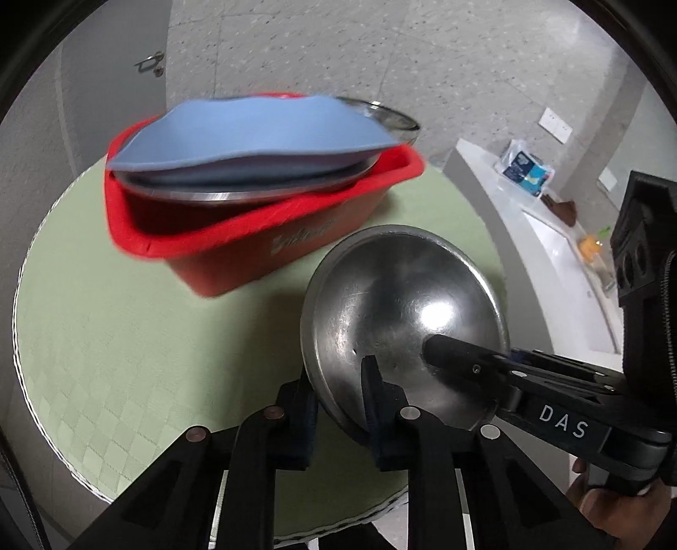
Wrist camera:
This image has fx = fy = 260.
**Question:** How far away does pixel column 407, row 230 sit from the point where this was shot?
**Answer:** The estimated depth of pixel column 407, row 230 from the camera is 15.4 centimeters.

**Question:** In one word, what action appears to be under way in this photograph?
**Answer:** Grasping

**Question:** Which is nearer to us in this shot, pixel column 483, row 120 or the shallow round steel plate at column 402, row 313?
**Answer:** Weighing pixel column 483, row 120 against the shallow round steel plate at column 402, row 313 for camera distance, the nearer is the shallow round steel plate at column 402, row 313.

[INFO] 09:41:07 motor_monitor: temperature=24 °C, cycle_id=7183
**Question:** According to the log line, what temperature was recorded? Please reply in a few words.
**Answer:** 24 °C

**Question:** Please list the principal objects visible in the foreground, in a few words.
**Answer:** Red tub, blue dish, metal bowl, black gripper

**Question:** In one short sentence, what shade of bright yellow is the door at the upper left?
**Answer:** The door is grey rather than yellow.

**Question:** In this picture, how far from the camera is pixel column 410, row 242?
**Answer:** By my estimate, pixel column 410, row 242 is 15.6 centimeters from the camera.

**Question:** How far is pixel column 262, row 85 from me, looking through this camera?
**Answer:** Relative to the camera, pixel column 262, row 85 sits at a depth of 54.7 centimeters.

